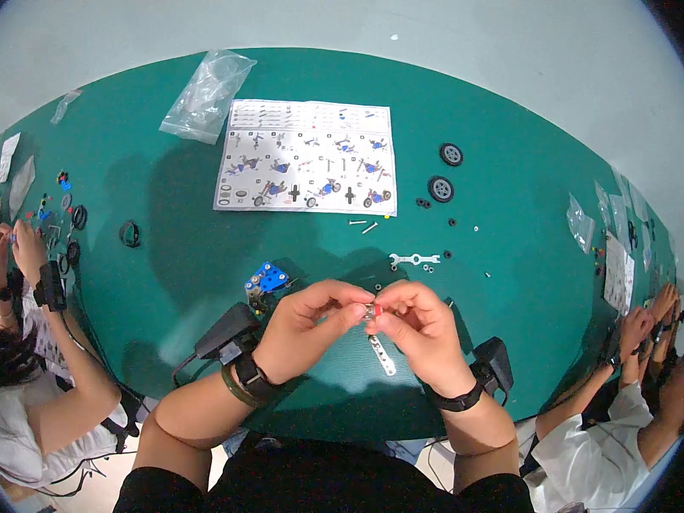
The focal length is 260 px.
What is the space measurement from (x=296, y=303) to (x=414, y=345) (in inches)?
4.45

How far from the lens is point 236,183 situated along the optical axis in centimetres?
30.5

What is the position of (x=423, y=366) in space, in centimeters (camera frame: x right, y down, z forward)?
(7.8, 10.4, 22.6)

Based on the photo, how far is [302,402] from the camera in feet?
1.048

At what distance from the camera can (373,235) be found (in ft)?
1.051

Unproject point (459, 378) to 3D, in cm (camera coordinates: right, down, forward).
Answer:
(12.3, 12.5, 23.1)

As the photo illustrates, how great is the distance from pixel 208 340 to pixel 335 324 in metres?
0.126

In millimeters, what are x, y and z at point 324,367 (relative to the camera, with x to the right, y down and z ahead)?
(-20, 139, 309)

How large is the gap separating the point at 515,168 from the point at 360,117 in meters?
0.267

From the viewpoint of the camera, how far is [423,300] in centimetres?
23.6

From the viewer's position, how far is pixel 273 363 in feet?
0.714

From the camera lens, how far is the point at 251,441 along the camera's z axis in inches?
13.70

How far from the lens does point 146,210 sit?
11.28 inches

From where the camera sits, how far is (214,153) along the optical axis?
30.6 centimetres

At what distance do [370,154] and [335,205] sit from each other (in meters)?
0.088

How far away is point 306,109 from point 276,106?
44 mm

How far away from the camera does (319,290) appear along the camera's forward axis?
0.227 metres

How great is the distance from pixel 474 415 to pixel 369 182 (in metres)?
0.319
